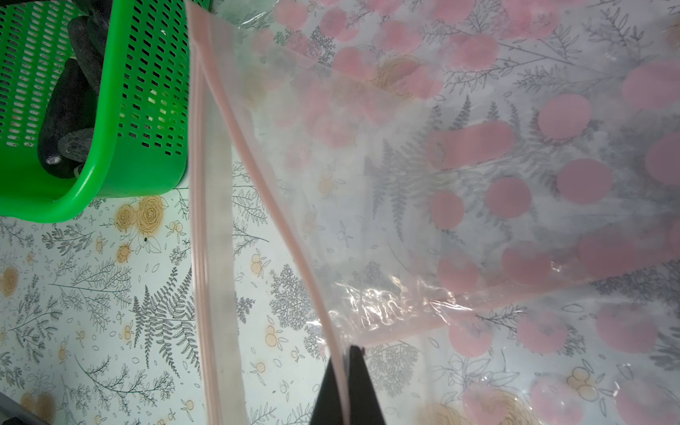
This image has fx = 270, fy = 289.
Check which of the spot at [85, 102] and the spot at [468, 148] is farther from the camera.
Answer: the spot at [85, 102]
Compute the norm of the vector from the spot at [637, 56] to the spot at [435, 282]. Report lengths in millimeters.
Answer: 186 mm
What's the depth of the spot at [435, 282] in this frame? Report lengths in millimeters.
Answer: 194 mm
Between the spot at [468, 148] and the spot at [608, 293], how far is it? Report lengths in millimeters.
Answer: 117 mm
I'd like the distance from the camera to the spot at [608, 293]. Report lengths in millimeters.
Answer: 160 mm
Can you tell how far the spot at [637, 56] is from the camera? Report lengths in millimeters.
Answer: 167 mm
Which has more distance from the camera: the spot at [138, 412] or the spot at [513, 221]?
Answer: the spot at [138, 412]
